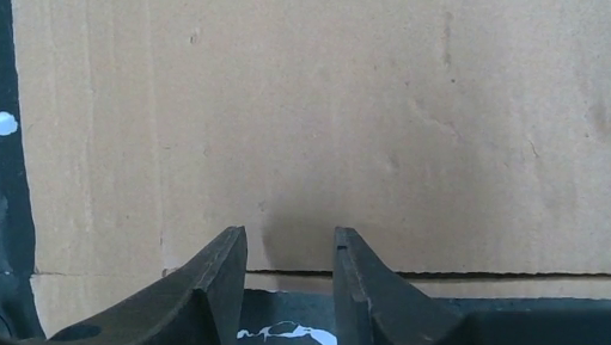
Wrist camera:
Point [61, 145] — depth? Approximately 189 millimetres.
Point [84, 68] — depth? Approximately 185 millimetres.
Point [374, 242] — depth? Approximately 153 millimetres.
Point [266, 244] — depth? Approximately 165 millimetres.
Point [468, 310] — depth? Approximately 146 millimetres.
